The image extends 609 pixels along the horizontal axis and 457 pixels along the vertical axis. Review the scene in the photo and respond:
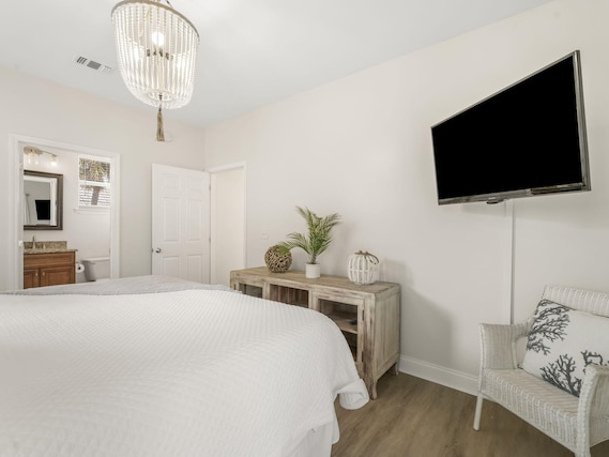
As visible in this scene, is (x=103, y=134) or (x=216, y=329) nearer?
(x=216, y=329)

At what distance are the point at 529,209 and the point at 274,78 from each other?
96.2 inches

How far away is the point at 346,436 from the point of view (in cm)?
176

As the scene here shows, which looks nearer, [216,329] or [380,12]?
[216,329]

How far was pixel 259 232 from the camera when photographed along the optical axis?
3706mm

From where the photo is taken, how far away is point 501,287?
2133 mm

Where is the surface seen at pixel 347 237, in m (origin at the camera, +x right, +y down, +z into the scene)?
(0.41, 0.08, 2.92)

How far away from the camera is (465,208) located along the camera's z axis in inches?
90.4

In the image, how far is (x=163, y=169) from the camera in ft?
12.7

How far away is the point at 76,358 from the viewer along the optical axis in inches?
37.3

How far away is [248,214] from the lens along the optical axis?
3.81m

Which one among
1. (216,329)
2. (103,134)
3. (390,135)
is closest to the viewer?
(216,329)

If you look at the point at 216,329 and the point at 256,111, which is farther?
the point at 256,111

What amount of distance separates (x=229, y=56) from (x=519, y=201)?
254 centimetres

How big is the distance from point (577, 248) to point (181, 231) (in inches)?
158

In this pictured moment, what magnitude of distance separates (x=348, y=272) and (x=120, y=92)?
3.10 m

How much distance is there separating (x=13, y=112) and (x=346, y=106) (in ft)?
10.4

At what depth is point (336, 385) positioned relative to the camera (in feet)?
4.63

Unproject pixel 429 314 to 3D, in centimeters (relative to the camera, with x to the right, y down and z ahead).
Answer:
(101, 69, 245)

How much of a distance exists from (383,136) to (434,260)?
3.79 ft

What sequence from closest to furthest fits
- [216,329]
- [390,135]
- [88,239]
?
[216,329] → [390,135] → [88,239]

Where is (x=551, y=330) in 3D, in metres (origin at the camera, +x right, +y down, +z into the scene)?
(1.34, 0.55, 1.64)

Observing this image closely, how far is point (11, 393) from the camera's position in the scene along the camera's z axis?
74cm
